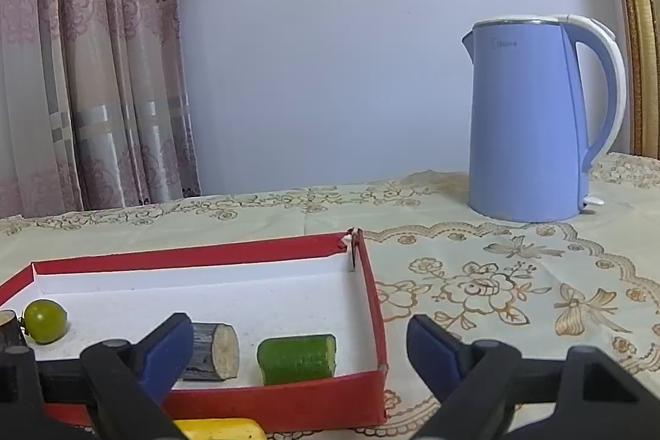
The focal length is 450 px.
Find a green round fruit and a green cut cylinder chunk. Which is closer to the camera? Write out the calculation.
Green round fruit: pixel (44, 318), depth: about 28.9 cm
Green cut cylinder chunk: pixel (290, 358), depth: about 21.6 cm
Comparison: 21.6 < 28.9
Closer: green cut cylinder chunk
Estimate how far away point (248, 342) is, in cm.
28.8
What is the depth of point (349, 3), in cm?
108.1
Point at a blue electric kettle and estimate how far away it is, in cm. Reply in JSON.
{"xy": [531, 155], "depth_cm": 44.2}
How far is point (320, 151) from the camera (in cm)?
123.5
